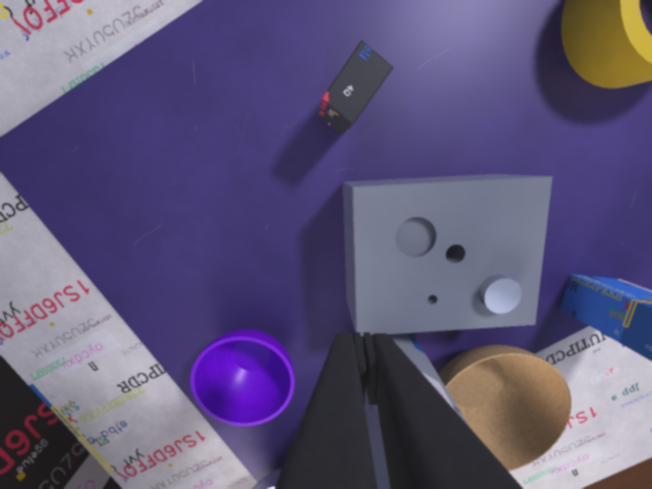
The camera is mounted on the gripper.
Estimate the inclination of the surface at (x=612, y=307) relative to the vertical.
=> 0 deg.
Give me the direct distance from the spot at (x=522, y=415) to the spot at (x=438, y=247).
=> 21 cm.
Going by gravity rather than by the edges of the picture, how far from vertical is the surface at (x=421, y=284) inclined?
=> 90 deg.
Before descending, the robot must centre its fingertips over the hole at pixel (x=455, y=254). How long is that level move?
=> 8 cm.
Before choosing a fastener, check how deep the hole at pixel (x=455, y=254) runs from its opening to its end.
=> 2 cm.
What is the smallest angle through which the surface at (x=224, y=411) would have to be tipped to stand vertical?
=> 8 deg.
